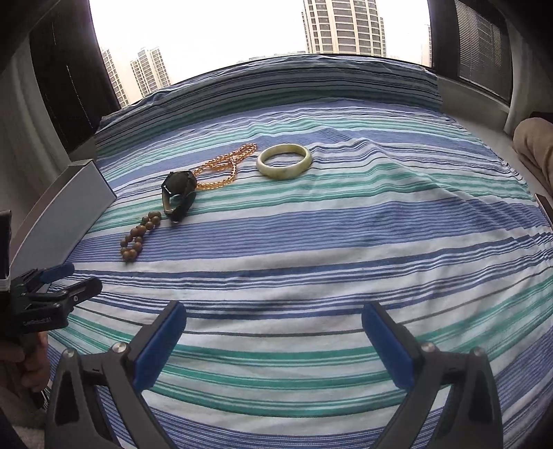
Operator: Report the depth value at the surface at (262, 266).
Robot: ~18.6 centimeters.
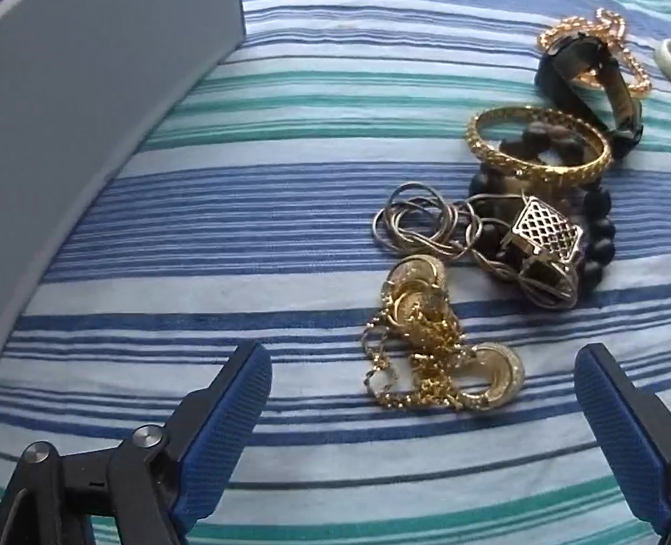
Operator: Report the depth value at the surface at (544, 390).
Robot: ~13.4 centimeters.
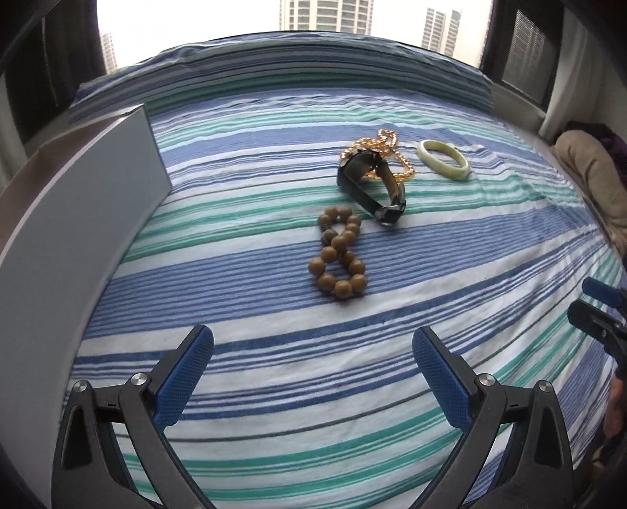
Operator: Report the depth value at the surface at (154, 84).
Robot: ~33.2 centimeters.
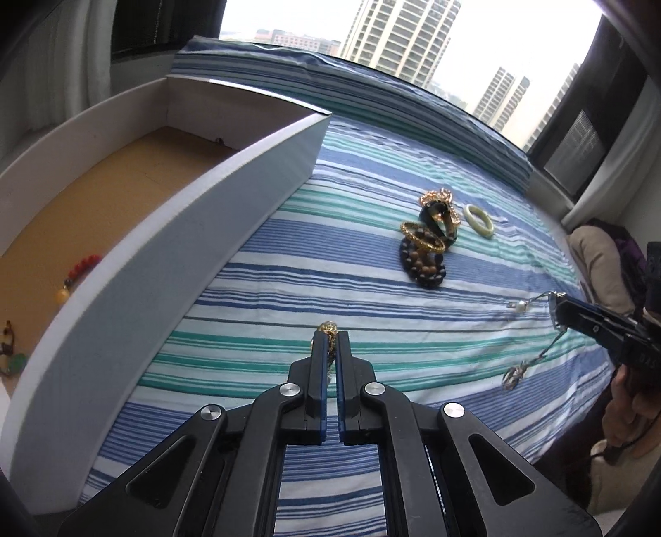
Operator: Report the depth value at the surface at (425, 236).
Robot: ~31.7 centimeters.
